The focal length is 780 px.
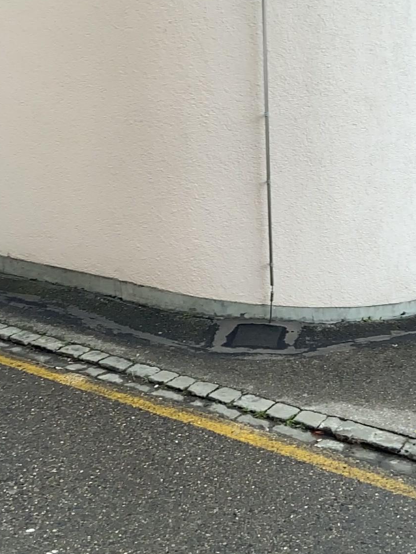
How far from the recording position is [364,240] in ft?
16.2

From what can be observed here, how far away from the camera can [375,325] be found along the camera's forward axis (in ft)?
16.2

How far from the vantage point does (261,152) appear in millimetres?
4650

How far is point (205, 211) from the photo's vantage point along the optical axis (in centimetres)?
482

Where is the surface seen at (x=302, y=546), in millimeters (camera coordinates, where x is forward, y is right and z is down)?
(2700, 316, 900)

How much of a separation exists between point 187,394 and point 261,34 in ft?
6.89

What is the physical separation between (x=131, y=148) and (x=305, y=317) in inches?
60.2

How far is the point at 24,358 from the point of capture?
14.7 feet

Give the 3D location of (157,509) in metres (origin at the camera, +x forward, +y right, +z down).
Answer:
(2.95, -0.18, 0.84)

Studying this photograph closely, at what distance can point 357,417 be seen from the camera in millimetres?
3655

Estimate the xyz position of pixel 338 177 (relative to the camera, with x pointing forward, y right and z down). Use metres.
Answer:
(4.76, 0.80, -0.61)

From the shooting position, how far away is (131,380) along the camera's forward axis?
417 centimetres

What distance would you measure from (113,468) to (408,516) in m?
1.17

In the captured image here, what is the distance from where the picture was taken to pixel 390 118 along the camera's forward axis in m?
4.83

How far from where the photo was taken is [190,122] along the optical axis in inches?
185
